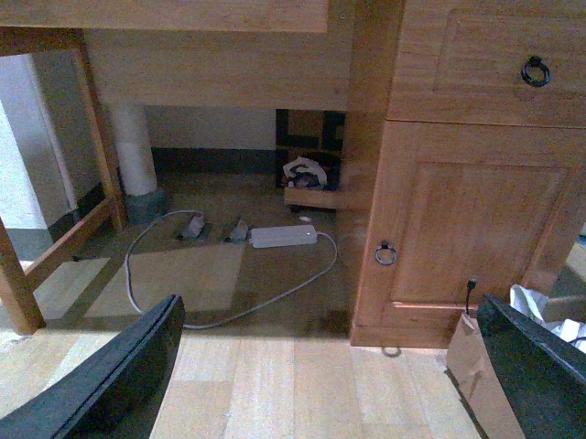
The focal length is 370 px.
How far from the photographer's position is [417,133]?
57.5 cm

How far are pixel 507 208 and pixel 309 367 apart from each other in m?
0.50

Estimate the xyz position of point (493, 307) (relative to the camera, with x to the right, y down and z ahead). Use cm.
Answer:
(5.3, 2.2, 9.5)

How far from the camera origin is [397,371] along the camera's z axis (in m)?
0.76

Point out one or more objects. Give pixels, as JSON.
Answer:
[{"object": "brown paper bag", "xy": [477, 365]}]

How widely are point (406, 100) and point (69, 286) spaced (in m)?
0.91

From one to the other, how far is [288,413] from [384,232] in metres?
0.39

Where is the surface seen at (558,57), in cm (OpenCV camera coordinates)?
(37.5, -23.6, 51.0)

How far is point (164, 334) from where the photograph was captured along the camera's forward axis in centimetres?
8.7

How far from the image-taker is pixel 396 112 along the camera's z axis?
566 mm

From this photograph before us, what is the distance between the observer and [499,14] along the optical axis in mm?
487

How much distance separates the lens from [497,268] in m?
0.70

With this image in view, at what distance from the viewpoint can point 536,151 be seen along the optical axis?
1.929 feet

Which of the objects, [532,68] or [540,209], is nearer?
[532,68]

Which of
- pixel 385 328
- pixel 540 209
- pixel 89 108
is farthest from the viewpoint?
pixel 89 108

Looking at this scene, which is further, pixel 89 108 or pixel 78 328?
pixel 89 108

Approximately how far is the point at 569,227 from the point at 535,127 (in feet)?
0.70

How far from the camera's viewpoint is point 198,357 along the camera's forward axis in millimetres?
785
